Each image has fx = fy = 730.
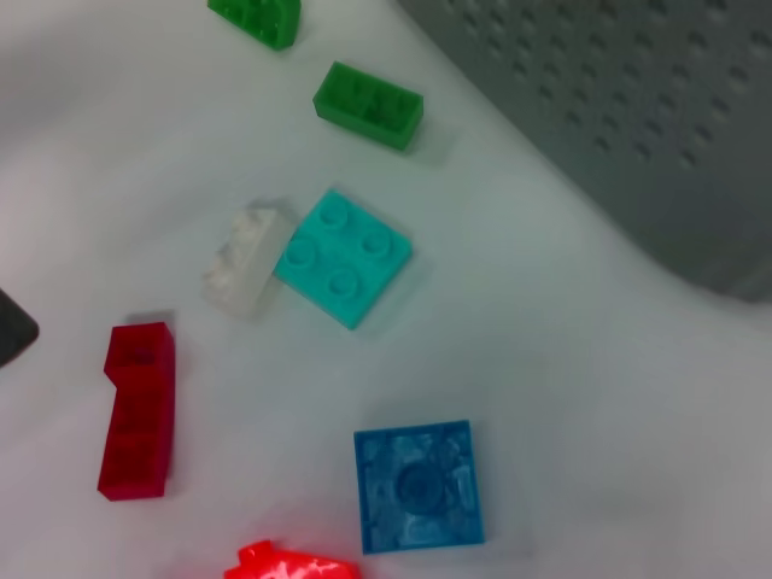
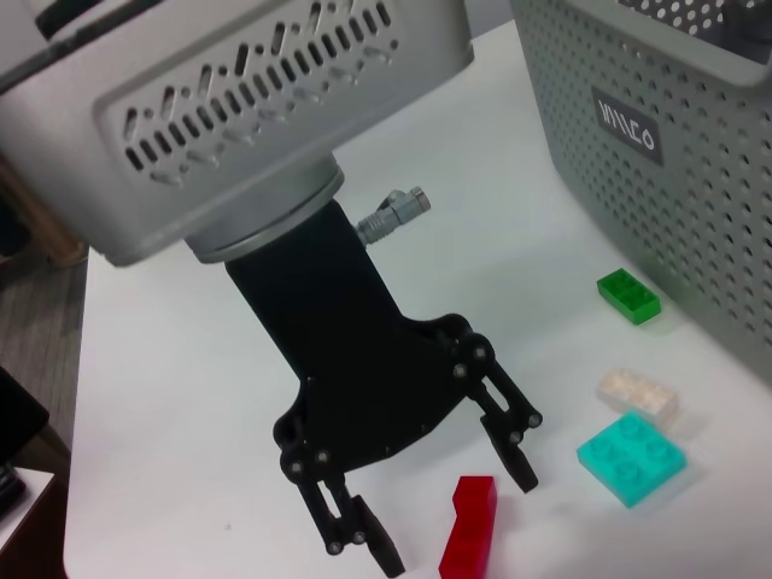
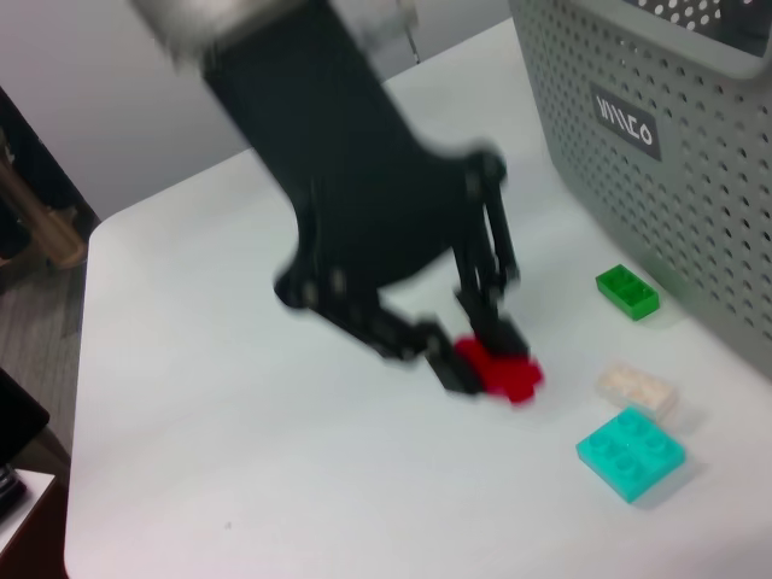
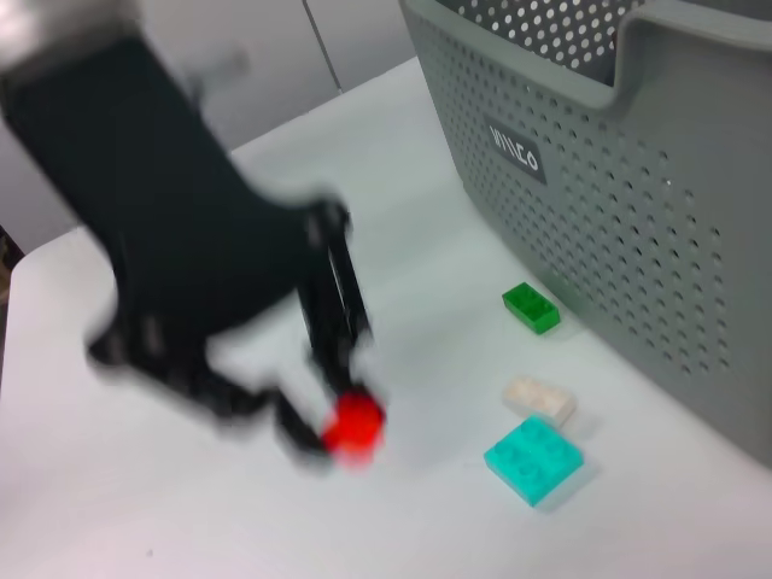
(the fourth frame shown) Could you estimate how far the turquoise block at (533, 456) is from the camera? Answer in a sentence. Measured from the camera, the turquoise block at (533, 456) is 32.3 cm away.
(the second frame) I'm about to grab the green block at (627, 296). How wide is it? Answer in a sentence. The green block at (627, 296) is approximately 1.8 cm in width.
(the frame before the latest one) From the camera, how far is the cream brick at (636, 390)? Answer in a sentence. The scene depth at the cream brick at (636, 390) is 33.0 cm.
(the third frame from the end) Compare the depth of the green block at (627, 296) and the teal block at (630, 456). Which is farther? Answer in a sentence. Measured from the camera, the farther of the green block at (627, 296) and the teal block at (630, 456) is the green block.
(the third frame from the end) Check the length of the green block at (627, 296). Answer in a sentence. The overall length of the green block at (627, 296) works out to 3.2 cm.
